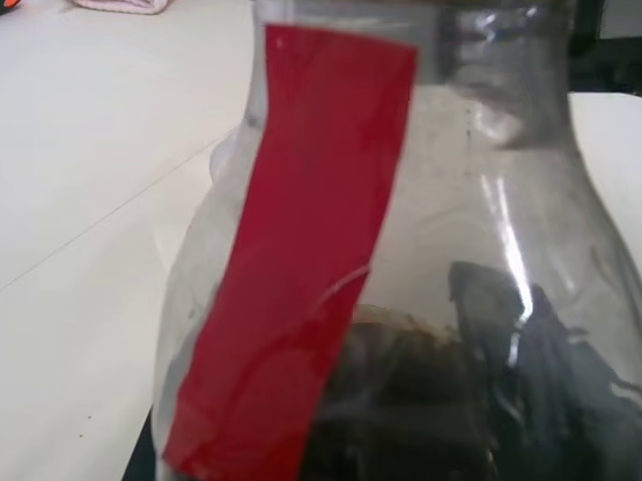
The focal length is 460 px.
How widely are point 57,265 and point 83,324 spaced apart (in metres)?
0.047

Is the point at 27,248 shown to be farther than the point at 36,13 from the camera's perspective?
No

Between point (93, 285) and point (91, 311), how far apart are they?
0.018 m

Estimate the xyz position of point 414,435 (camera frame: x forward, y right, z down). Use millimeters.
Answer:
(75, 15, 32)

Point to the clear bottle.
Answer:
[450, 253]

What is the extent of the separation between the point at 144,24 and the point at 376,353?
56.5cm

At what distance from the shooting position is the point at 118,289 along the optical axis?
239 millimetres

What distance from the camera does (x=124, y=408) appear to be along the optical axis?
0.192 m

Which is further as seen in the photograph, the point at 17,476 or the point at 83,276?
the point at 83,276

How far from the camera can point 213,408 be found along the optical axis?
94 mm

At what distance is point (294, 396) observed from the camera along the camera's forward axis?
0.088m

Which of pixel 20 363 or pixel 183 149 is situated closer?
pixel 20 363

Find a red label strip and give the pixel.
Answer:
(299, 265)

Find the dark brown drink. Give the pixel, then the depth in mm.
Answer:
(427, 427), 76 mm

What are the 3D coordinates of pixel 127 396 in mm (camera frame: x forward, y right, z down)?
(196, -82, 66)

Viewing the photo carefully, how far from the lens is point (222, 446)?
0.247ft

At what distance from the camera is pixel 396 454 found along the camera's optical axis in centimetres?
7.1

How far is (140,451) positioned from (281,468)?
2.1 cm

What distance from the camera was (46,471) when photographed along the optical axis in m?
0.171

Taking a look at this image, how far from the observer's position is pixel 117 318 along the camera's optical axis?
225 millimetres
